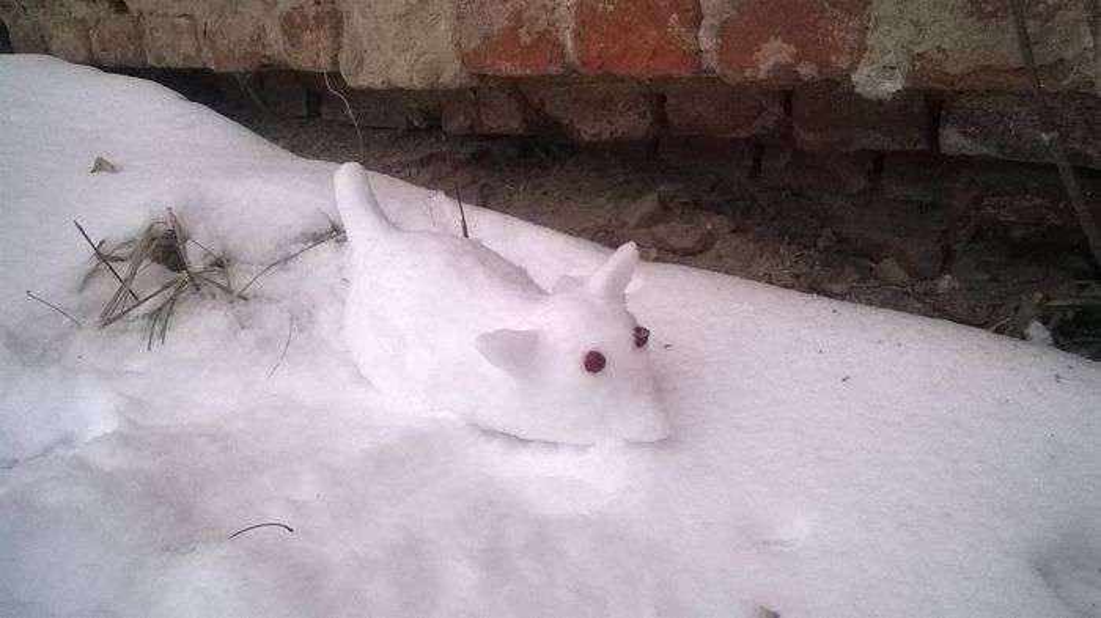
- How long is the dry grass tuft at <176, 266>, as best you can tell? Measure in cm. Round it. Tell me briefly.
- 24cm or so.
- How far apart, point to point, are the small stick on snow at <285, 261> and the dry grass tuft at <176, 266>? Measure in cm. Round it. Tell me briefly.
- Close to 11cm.
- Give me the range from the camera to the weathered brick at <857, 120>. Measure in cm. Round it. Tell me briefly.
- Maybe 90cm.
